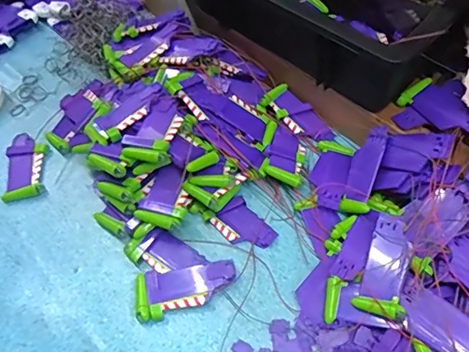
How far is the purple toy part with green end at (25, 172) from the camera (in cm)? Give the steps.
Endpoints: (24, 133), (18, 201)
True size ≈ 7.6 cm
Apparent size = sqrt((24 - 18)^2 + (201 - 133)^2) = 68 px
Focal length ≈ 460 px
Distance = focal length * true size / apparent size = 460 * 7.6 / 68 = 51.4 cm
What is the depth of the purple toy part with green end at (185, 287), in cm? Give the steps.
Endpoints: (134, 291), (235, 276)
True size ≈ 9.2 cm
Apparent size = sqrt((235 - 134)^2 + (291 - 276)^2) = 102 px
Distance = focal length * true size / apparent size = 460 * 9.2 / 102 = 41.5 cm
